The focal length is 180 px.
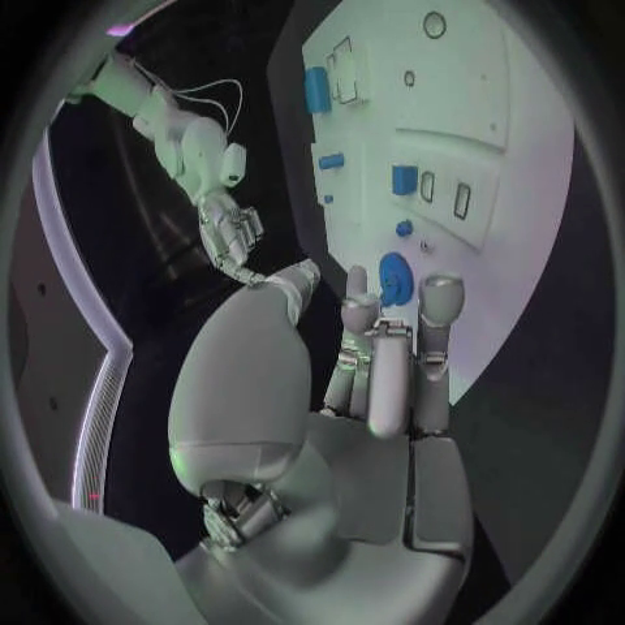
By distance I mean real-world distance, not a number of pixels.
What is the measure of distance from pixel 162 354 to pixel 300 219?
1082 millimetres

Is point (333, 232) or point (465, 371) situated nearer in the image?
point (465, 371)

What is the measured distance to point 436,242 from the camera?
149 millimetres

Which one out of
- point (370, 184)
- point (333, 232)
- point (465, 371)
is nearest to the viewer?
point (465, 371)

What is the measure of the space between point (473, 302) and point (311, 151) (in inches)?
14.71

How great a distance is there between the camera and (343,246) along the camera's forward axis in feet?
1.187

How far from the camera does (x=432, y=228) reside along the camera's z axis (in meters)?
0.147

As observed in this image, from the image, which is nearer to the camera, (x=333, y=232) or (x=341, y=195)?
(x=341, y=195)

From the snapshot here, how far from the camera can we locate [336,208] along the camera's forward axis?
0.998 ft

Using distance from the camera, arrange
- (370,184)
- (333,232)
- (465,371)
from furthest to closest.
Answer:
(333,232) → (370,184) → (465,371)

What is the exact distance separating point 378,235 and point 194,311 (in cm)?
128.8

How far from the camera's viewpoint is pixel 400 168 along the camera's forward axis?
12.6 centimetres

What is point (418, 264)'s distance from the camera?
7.28 inches

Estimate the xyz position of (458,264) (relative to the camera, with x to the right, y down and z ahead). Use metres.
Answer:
(0.136, -0.035, 0.132)

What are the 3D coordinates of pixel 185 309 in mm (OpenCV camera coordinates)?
(-988, -13, 1112)

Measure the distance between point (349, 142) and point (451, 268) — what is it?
0.192m

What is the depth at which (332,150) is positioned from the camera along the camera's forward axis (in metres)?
0.244

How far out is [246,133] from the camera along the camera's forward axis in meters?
0.483

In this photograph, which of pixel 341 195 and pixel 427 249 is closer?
pixel 427 249

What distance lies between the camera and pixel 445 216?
0.403 feet

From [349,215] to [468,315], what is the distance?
0.214 meters

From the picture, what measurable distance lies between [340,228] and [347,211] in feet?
0.206

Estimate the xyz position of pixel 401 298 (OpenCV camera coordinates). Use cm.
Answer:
(11.7, -1.4, 22.2)
